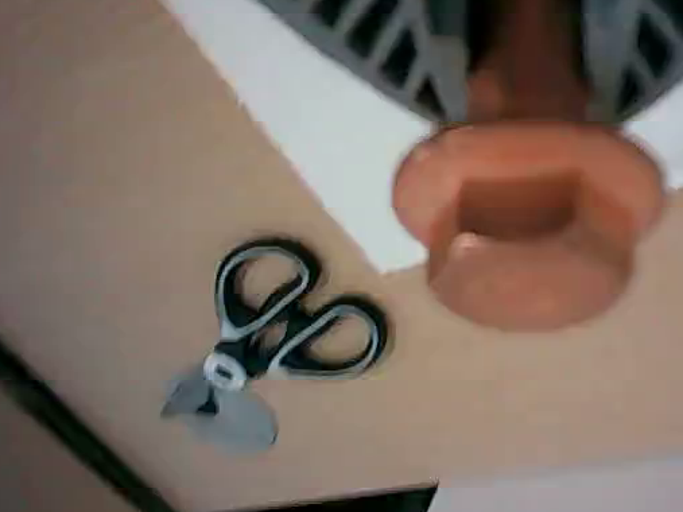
> Please tell me whether pixel (385, 441) or pixel (132, 193) is farther from the camera.
[A] pixel (385, 441)
[B] pixel (132, 193)
A
> Distance from pixel (385, 441) to pixel (372, 395)?
[A] 0.09 m
[B] 0.05 m
B
> Tell me if pixel (160, 431) is farther away than pixel (348, 414).
[A] No
[B] Yes
B
> What's the depth of pixel (317, 425) in this frame?
[A] 0.43 m
[B] 0.21 m
A
> Between pixel (132, 193) and pixel (317, 425), how far is it?
[A] 0.13 m
[B] 0.20 m
B
